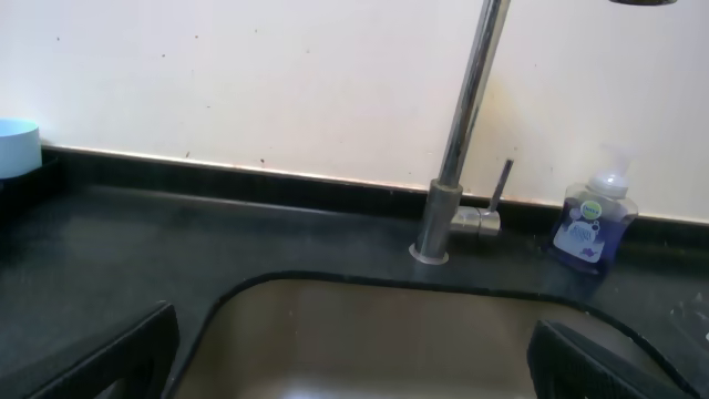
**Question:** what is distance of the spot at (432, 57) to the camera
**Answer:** ~438 millimetres.

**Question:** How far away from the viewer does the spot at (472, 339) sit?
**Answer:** ~377 millimetres.

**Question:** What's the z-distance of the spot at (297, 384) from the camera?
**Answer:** ~314 millimetres.

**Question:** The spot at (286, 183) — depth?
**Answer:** ~479 millimetres.

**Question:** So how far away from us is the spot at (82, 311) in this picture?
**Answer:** ~298 millimetres.

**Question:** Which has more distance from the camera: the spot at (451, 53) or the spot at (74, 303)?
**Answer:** The spot at (451, 53).

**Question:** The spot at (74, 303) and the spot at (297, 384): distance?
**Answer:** ~201 millimetres.

